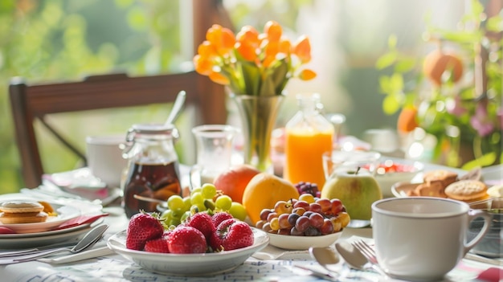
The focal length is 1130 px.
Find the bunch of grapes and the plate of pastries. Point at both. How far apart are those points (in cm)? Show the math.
Bunch of grapes: pixel (304, 217), depth ≈ 144.7 cm
Plate of pastries: pixel (447, 185), depth ≈ 165.6 cm
Difference in the image plane ≈ 22.0 cm
Depth difference = 165.6 − 144.7 = 20.9 cm
Distance = √(difference in the image plane² + depth difference²) = √(22.0² + 20.9²) = 30.3 cm
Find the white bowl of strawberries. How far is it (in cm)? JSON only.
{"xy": [187, 244], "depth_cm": 132.6}
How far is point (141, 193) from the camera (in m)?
1.645
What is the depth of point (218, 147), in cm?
179.8
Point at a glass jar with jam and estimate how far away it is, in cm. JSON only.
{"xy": [150, 166], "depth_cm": 165.8}
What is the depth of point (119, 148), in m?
1.863
